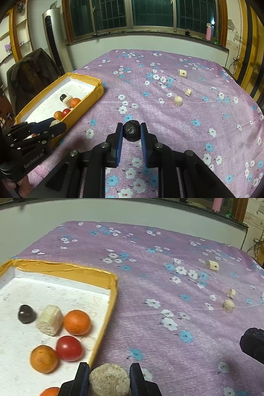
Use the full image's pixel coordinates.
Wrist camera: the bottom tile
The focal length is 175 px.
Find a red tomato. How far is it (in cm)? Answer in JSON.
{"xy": [69, 348], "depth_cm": 17.9}
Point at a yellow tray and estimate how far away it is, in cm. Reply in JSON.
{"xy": [66, 269], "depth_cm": 27.8}
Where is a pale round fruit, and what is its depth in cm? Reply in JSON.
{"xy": [109, 388], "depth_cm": 10.4}
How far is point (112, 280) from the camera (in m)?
0.248
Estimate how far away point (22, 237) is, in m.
1.260
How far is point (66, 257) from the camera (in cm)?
36.1
